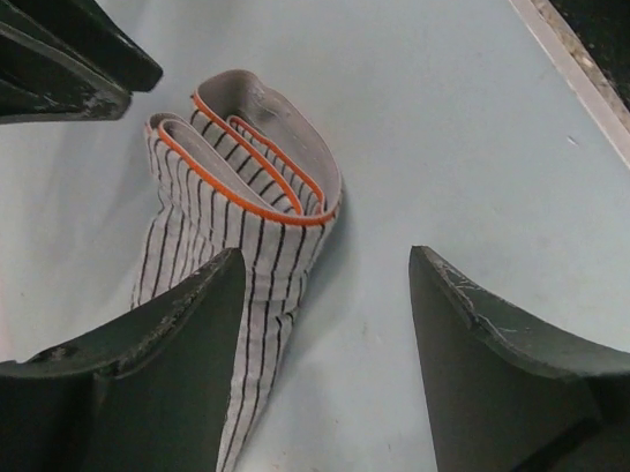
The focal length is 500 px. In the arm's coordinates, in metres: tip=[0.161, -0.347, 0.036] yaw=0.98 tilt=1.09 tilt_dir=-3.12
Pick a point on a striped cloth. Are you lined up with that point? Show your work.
Striped cloth: pixel (244, 169)
Going straight down, the gripper lands at: (381, 249)
Error right in the picture ~ -0.041 m
Error up in the picture ~ 0.027 m
Picture right, in the arm's axes = (cos(yaw), sin(yaw)) = (cos(0.98), sin(0.98)) = (0.557, 0.830)
Picture up, in the arm's axes = (-sin(yaw), cos(yaw)) = (-0.830, 0.557)
Move = error right * picture right + error up * picture up = -0.041 * (0.557, 0.830) + 0.027 * (-0.830, 0.557) = (-0.045, -0.019) m
Goal = tip + move = (0.161, -0.347) + (-0.045, -0.019) = (0.116, -0.366) m
Length of the move = sqrt((-0.045)**2 + (-0.019)**2) = 0.049 m
Lined up (within 0.02 m)? 0.049 >= 0.02, so no
